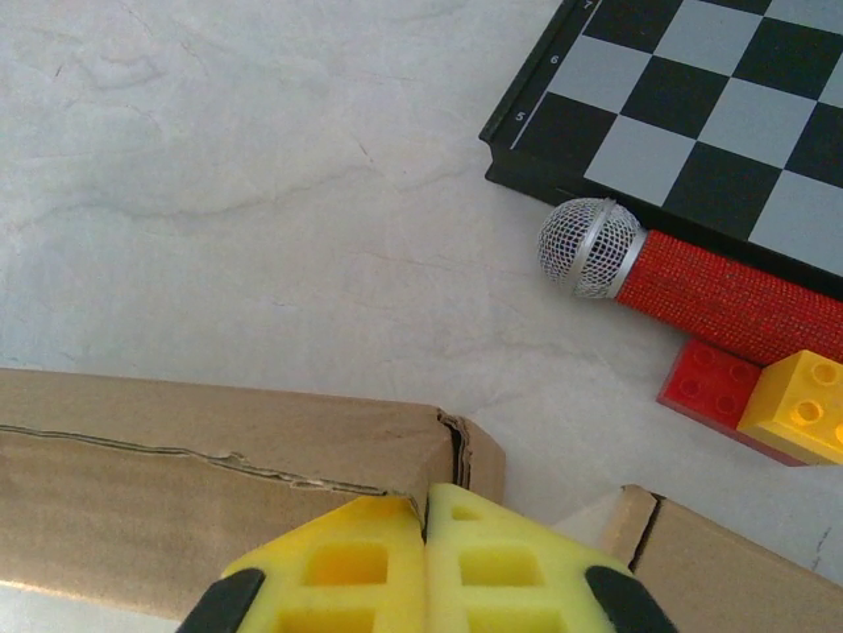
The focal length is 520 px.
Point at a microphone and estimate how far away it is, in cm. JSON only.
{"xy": [686, 269], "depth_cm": 23.3}
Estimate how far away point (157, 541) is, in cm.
12.1
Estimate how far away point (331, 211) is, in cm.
33.1
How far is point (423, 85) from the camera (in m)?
0.344
